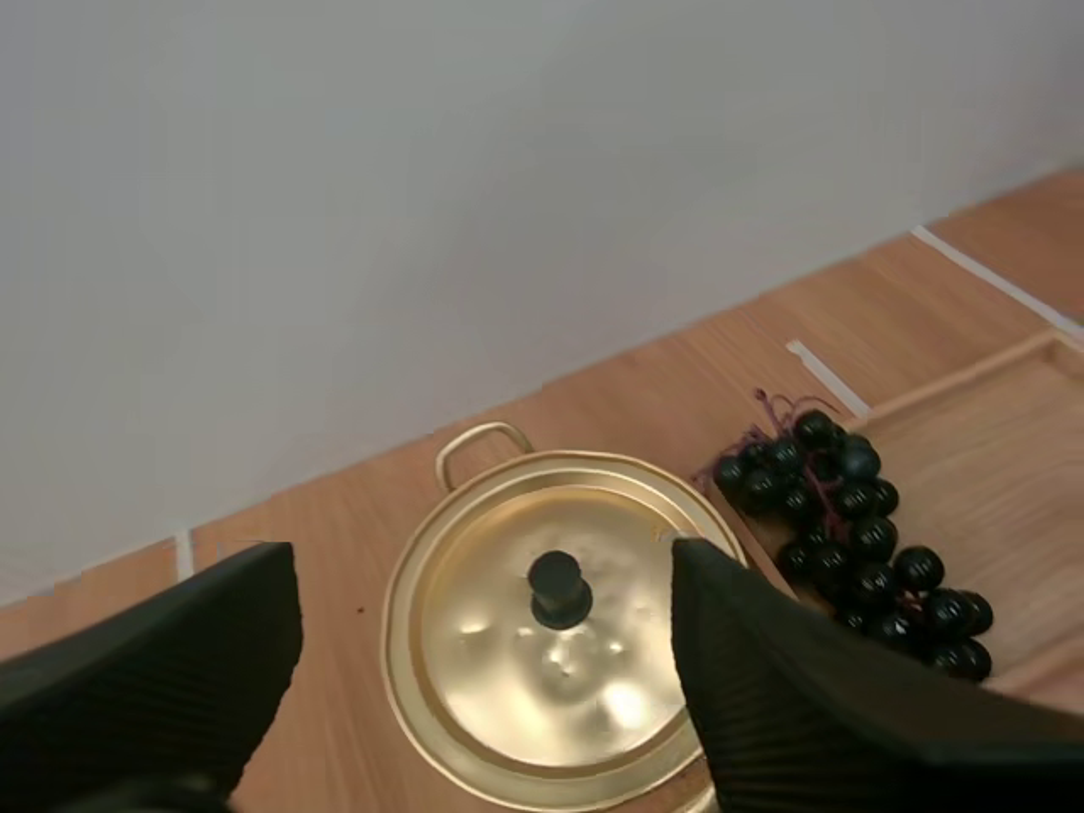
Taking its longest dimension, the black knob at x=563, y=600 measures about 3 cm.
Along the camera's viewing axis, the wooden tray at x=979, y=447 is 39 cm out.
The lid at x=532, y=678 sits 28 cm from the camera.
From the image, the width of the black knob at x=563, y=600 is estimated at 2 cm.
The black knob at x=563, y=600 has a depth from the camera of 27 cm.
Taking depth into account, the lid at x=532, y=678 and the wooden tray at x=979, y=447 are 30 cm apart.
